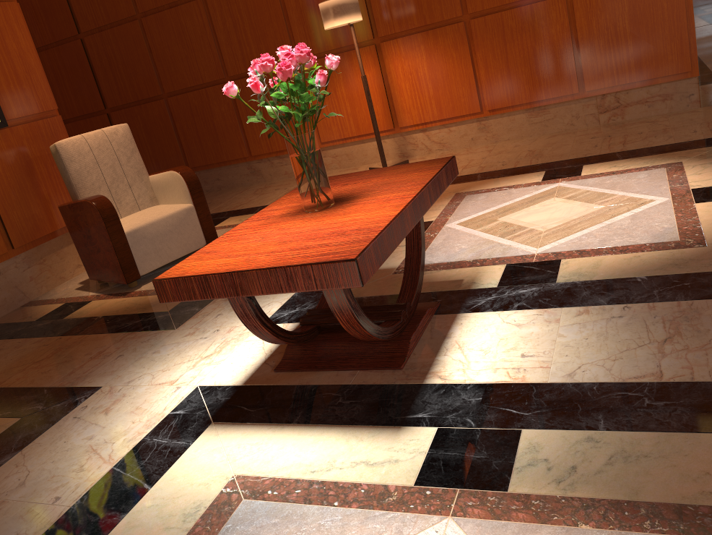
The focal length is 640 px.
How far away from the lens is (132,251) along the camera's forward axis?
13.0 feet

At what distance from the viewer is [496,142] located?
5507 mm

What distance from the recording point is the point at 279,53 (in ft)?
7.21

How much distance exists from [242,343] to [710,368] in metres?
1.76

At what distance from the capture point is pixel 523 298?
2.49m

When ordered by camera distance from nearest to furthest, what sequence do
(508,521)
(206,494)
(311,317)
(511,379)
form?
(508,521), (206,494), (511,379), (311,317)

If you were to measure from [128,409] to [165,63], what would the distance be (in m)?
4.83

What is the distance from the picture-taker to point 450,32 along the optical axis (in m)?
5.25

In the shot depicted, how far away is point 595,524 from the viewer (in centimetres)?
139

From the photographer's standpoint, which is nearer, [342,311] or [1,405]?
[342,311]

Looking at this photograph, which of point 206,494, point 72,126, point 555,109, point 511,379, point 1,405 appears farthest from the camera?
point 72,126

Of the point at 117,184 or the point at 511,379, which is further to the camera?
the point at 117,184

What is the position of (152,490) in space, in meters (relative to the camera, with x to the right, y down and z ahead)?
(-0.60, 0.65, 1.90)

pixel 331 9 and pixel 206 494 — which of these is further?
pixel 331 9

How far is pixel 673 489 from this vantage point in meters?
1.42

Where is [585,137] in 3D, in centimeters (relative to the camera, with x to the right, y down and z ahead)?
(175, -99, 484)

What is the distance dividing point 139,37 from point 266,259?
17.5 ft

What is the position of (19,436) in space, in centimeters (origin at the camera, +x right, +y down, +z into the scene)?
(-128, 64, 245)

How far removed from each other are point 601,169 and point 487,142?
1745 mm

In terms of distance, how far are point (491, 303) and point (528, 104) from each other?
3251 mm

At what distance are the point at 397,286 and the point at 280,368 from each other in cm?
76

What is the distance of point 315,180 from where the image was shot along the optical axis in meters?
2.31

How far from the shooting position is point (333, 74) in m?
5.76
